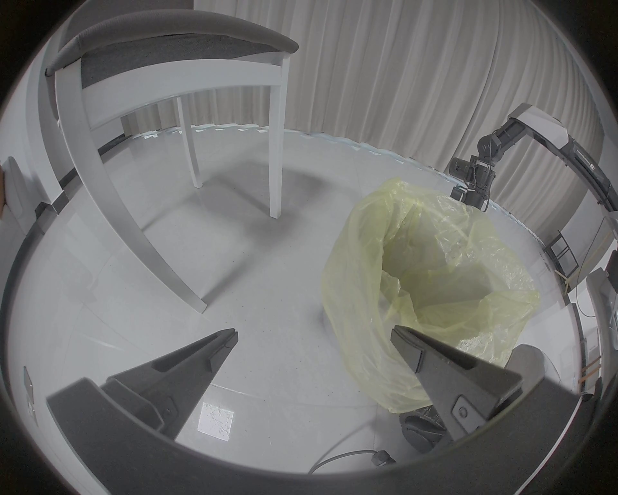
Estimate the distance from the camera to pixel (329, 228). Report lengths in cm.
51.7 cm.
60 cm — is pixel (286, 250) closer than that to the camera? (yes/no)
Yes.
Of pixel (236, 396) and pixel (232, 132), which has the smaller depth?
Pixel (236, 396).
Which is the more distant of pixel (420, 239) and pixel (229, 204)?
Pixel (229, 204).
